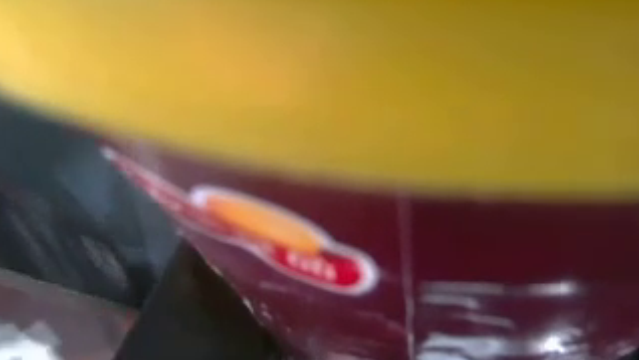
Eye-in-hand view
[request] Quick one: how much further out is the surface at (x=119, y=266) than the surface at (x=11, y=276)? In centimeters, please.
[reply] 8.2
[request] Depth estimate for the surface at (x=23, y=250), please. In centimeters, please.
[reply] 16.0
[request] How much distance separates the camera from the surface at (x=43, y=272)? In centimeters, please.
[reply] 16.3
